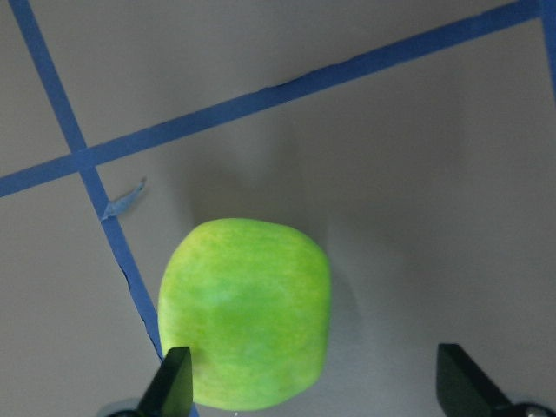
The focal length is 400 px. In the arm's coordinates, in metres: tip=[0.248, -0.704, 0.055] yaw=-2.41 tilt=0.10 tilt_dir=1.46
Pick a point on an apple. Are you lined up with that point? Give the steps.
Apple: at (244, 299)
Where the gripper would land: (311, 354)
Gap right in the picture ≈ -0.025 m
Gap up in the picture ≈ 0.026 m
Picture right, in the arm's axes = (cos(yaw), sin(yaw)) = (cos(-2.41), sin(-2.41)) = (-0.744, -0.668)
Picture up, in the arm's axes = (-sin(yaw), cos(yaw)) = (0.668, -0.744)
Move = gap right × picture right + gap up × picture up = -0.025 × (-0.744, -0.668) + 0.026 × (0.668, -0.744) = (0.036, -0.003) m
New position = tip + move = (0.248, -0.704) + (0.036, -0.003) = (0.284, -0.707) m
Distance to move = √(0.036² + (-0.003)²) = 0.036 m
Lined up (within 0.02 m)? 0.036 ≥ 0.02, so no
